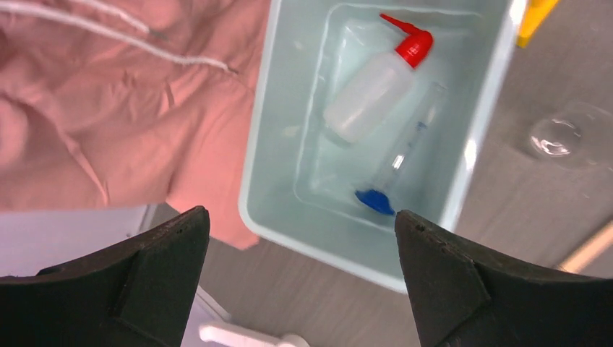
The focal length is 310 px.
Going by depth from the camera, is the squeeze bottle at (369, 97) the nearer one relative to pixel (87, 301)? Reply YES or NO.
NO.

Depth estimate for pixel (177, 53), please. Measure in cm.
28.8 cm.

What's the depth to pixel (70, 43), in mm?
224 mm.

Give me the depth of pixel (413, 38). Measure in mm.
347 mm.

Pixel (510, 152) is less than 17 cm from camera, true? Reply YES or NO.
NO.

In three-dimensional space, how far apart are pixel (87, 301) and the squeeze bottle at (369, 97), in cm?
34.5 cm.

